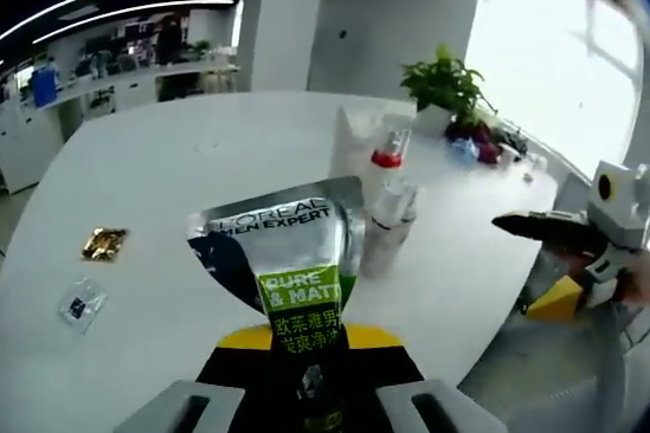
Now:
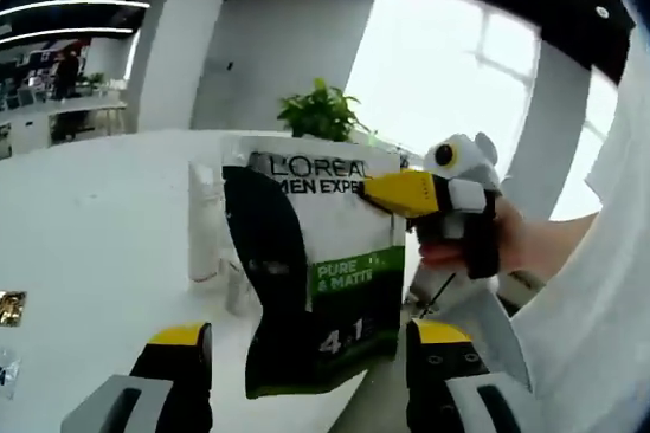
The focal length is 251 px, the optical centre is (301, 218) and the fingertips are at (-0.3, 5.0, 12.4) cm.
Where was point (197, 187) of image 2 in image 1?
[345, 132]
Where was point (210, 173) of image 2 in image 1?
[365, 119]
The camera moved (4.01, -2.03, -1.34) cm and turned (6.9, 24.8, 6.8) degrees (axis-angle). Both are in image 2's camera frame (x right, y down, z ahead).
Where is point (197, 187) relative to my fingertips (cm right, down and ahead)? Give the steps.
Match in image 1: (345, 132)
Lens distortion: too large to triangulate
Depth by eye ≈ 23.5 cm
Right of the camera ≈ -10.5 cm
Down from the camera ≈ -3.1 cm
Offset = (right, down, depth) − fingertips = (-10.5, -3.1, 23.5) − (-0.3, 5.0, 12.4) = (-10.2, -8.1, 11.1) cm
Between the fingers? no
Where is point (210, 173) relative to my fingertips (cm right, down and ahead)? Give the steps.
Match in image 1: (365, 119)
Lens distortion: too large to triangulate
Depth by eye ≈ 23.9 cm
Right of the camera ≈ -9.2 cm
Down from the camera ≈ -4.5 cm
Offset = (right, down, depth) − fingertips = (-9.2, -4.5, 23.9) − (-0.3, 5.0, 12.4) = (-8.9, -9.5, 11.5) cm
Between the fingers? no
